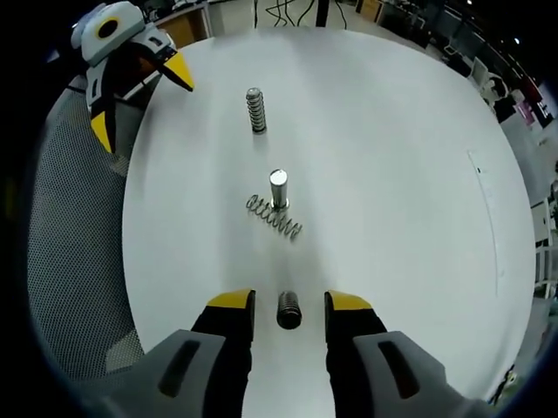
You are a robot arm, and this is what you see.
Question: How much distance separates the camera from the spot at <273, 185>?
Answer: around 0.121 m

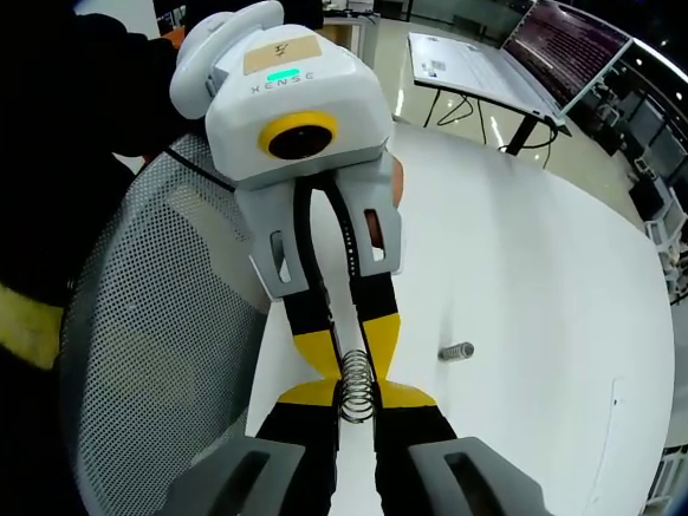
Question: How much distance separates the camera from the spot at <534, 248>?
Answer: around 0.303 m

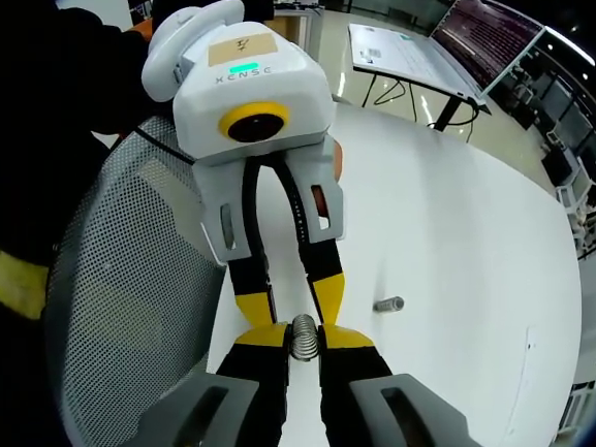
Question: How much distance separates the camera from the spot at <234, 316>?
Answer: around 0.234 m

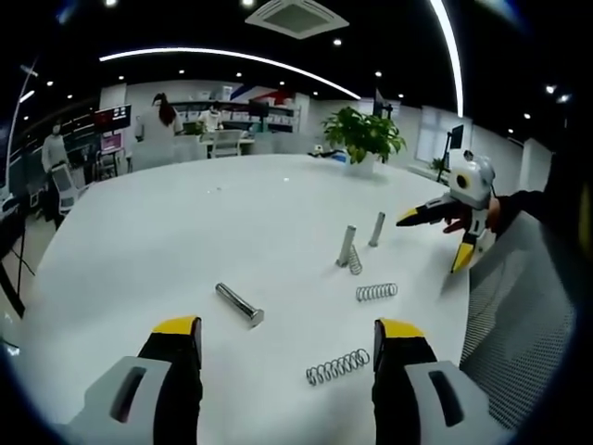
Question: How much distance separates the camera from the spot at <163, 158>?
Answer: around 0.923 m

